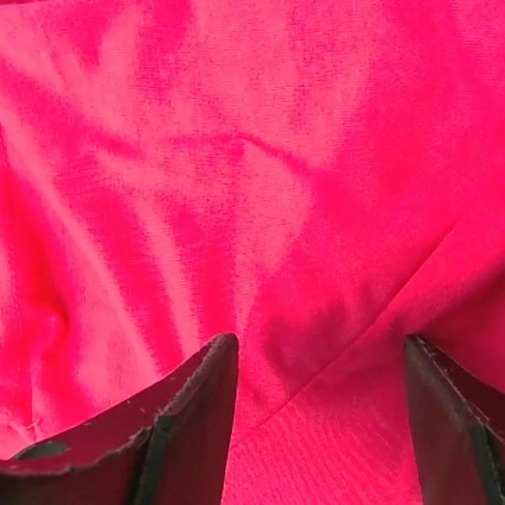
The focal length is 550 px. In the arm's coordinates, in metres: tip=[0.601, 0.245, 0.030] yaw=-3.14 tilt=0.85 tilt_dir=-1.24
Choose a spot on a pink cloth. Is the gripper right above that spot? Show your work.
Pink cloth: pixel (309, 144)
Spot straight below the gripper: (326, 343)
Offset right in the image: about -0.002 m
Offset up in the image: about 0.054 m
Image right, in the arm's axes = (cos(yaw), sin(yaw)) = (cos(-3.14), sin(-3.14)) = (-1.000, -0.002)
Image up, in the arm's axes = (-sin(yaw), cos(yaw)) = (0.002, -1.000)
Move = offset right * image right + offset up * image up = -0.002 * (-1.000, -0.002) + 0.054 * (0.002, -1.000) = (0.002, -0.054) m
Goal = tip + move = (0.601, 0.245) + (0.002, -0.054) = (0.603, 0.191) m
Length of the move = sqrt(0.002^2 + (-0.054)^2) = 0.054 m
Lined up (within 0.02 m)? 0.054 >= 0.02, so no
